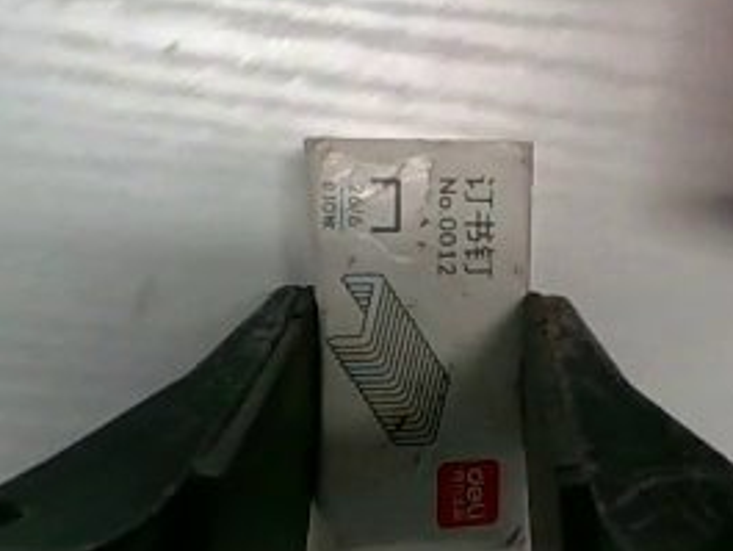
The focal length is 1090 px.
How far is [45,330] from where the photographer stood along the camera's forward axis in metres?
0.153

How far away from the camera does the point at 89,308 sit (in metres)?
0.154

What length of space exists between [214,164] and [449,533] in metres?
0.060

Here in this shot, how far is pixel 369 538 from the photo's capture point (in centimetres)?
14.9

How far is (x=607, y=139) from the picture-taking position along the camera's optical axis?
158 millimetres

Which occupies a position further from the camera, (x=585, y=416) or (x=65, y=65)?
(x=65, y=65)

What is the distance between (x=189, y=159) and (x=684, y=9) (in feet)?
0.250

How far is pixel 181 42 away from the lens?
0.152 meters

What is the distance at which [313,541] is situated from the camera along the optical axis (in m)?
0.155

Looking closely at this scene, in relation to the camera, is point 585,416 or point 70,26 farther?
point 70,26

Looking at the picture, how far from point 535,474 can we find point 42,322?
0.071 meters

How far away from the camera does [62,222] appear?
152 millimetres

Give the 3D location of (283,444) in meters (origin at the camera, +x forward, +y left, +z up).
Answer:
(0.126, 0.009, -0.019)

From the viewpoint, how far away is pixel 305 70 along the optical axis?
0.504ft

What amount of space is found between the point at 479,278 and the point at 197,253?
0.040m

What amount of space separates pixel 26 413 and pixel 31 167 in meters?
0.034

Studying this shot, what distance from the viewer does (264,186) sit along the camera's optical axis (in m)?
0.154

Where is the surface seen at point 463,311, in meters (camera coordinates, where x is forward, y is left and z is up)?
(0.143, -0.013, -0.005)

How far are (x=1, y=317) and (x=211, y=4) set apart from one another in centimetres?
5.1

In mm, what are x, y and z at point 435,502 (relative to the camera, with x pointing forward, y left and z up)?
(148, -10, -30)
